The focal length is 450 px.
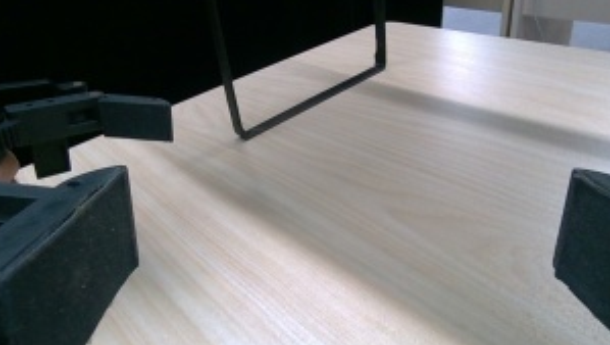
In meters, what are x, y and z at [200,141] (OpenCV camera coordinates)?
(-0.092, -0.027, 0.392)

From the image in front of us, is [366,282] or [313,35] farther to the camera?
[313,35]

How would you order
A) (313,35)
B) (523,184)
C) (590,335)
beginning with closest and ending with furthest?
(590,335), (523,184), (313,35)

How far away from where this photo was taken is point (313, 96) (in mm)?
440

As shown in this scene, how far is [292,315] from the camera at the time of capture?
0.23 meters

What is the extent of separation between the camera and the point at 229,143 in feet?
1.26

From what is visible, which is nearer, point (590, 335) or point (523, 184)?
point (590, 335)

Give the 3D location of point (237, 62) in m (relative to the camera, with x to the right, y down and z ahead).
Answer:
(-0.176, -0.288, 1.146)

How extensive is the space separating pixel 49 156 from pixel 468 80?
375 millimetres

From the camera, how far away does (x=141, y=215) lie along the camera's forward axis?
31.2 cm

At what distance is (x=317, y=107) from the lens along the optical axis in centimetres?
42.7

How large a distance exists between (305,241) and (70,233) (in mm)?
208

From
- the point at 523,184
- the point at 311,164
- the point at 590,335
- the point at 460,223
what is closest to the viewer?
the point at 590,335

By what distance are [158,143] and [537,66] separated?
0.39 m

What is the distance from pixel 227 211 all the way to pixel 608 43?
2.38m

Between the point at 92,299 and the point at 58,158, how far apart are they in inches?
7.53

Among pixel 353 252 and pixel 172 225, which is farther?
pixel 172 225

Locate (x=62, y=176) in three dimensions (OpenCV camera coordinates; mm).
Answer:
(-203, 3, 368)

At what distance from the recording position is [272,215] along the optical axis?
0.972ft

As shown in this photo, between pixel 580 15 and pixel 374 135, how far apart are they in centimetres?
149.5

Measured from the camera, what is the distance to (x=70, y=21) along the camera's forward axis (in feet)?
3.33

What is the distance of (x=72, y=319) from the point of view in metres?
0.07

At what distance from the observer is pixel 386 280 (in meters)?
0.24
